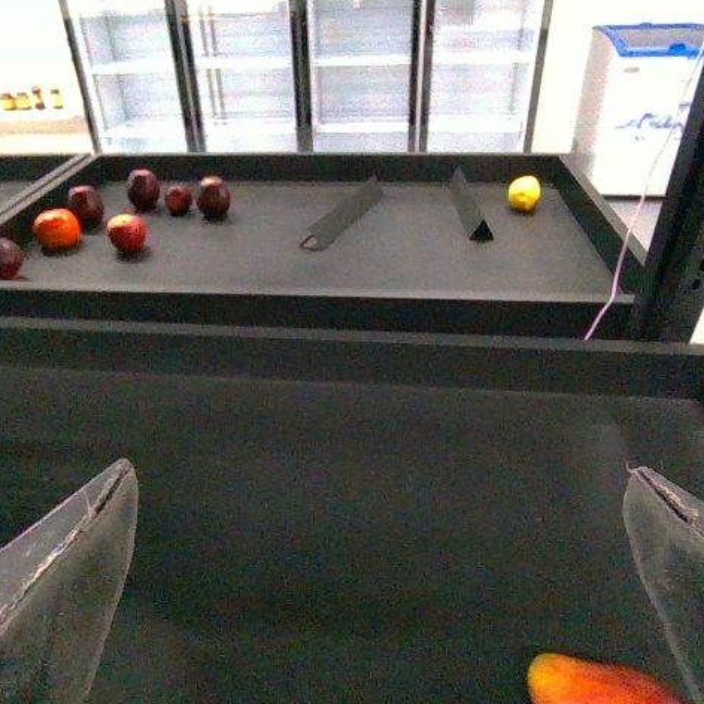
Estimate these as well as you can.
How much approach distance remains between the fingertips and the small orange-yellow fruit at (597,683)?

17.6 centimeters

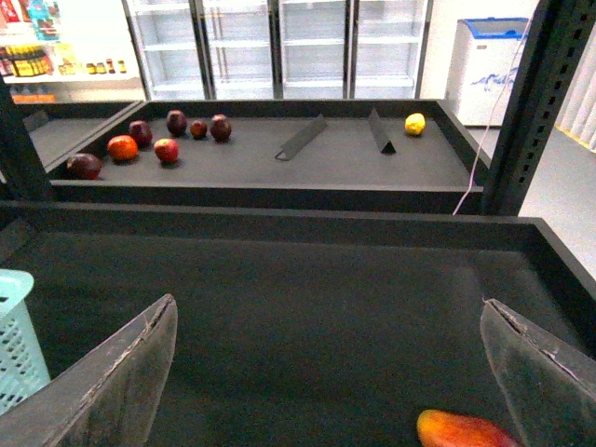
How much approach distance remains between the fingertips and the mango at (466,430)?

17.9 centimeters

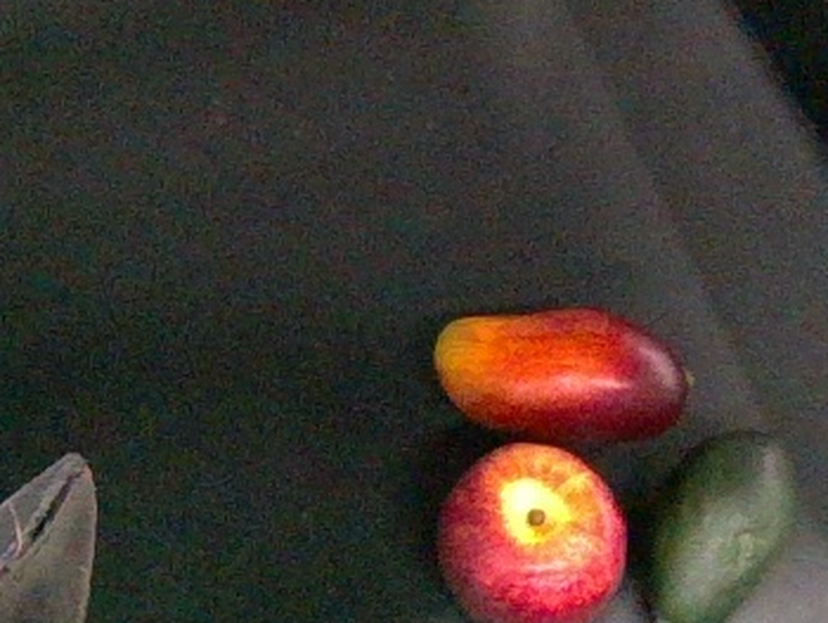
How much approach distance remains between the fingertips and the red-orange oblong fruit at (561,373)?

29.6 centimeters

